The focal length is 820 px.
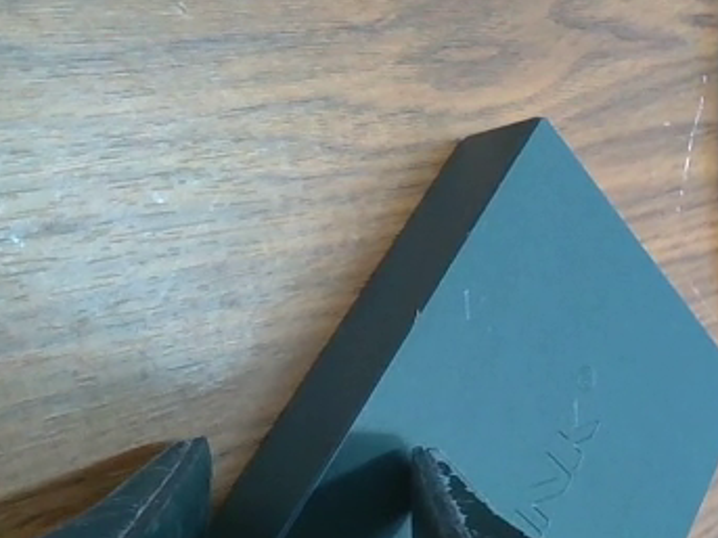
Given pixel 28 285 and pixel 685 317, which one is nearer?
pixel 28 285

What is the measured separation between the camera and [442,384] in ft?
0.502

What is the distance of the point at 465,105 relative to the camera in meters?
0.194

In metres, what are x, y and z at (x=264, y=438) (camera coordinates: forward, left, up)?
(0.159, 0.019, -0.033)

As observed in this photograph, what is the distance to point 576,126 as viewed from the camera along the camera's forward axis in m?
0.216

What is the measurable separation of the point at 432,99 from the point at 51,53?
0.275ft

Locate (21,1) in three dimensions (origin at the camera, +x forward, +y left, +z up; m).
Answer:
(0.139, 0.056, 0.045)

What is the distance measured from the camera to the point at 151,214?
0.149 metres

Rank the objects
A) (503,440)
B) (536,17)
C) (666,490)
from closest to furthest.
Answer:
1. (503,440)
2. (666,490)
3. (536,17)

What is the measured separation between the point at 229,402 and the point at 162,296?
0.024 m

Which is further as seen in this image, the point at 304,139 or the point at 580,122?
the point at 580,122

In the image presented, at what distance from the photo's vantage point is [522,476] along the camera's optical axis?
0.163 meters

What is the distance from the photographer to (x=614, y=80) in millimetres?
225

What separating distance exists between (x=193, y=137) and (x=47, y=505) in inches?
2.80

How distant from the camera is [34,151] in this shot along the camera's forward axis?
13.8 cm

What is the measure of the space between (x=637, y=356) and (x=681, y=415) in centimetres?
2.2

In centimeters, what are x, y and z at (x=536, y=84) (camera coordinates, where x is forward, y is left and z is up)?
(20.8, -4.4, 4.6)

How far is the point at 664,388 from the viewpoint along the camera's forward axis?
0.190m

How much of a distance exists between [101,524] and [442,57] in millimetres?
132

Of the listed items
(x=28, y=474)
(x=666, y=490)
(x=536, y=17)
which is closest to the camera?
(x=28, y=474)

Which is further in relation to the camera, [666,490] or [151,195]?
[666,490]

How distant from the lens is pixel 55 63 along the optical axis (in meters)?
0.141

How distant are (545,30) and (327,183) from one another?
79mm
